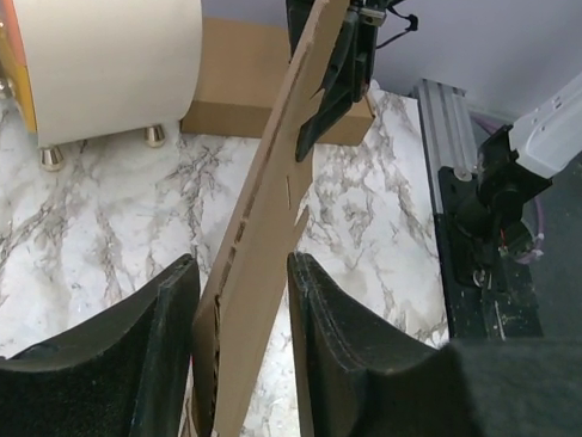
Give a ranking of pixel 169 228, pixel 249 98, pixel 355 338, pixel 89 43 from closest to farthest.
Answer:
pixel 355 338, pixel 89 43, pixel 169 228, pixel 249 98

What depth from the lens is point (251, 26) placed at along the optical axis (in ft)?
2.26

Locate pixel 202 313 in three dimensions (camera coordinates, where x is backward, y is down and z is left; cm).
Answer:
(-13.6, 2.8, 2.6)

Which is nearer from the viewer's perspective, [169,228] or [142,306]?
[142,306]

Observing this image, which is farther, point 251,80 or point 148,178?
point 251,80

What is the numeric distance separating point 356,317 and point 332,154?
593 millimetres

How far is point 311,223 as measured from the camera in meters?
0.59

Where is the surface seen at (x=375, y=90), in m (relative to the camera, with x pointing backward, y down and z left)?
(-0.792, -0.217, -0.142)

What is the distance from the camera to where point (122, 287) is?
47.5cm

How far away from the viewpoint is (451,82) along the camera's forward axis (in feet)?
2.76

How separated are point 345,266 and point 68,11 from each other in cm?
39.4

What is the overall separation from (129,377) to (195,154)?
0.55 meters

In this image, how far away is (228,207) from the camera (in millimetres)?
570

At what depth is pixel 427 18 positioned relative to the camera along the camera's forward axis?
747 millimetres

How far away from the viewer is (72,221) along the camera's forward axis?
49.9 centimetres

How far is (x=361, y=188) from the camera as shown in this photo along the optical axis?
25.70 inches

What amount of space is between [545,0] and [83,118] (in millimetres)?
686

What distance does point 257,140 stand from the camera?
64.8cm

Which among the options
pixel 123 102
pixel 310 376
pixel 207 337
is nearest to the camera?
pixel 310 376

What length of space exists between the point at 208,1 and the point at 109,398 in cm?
78.2

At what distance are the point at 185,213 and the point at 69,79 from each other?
0.20 metres

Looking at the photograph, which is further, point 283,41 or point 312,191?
point 283,41

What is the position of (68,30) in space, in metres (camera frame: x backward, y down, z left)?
(-0.378, -0.158, 0.187)
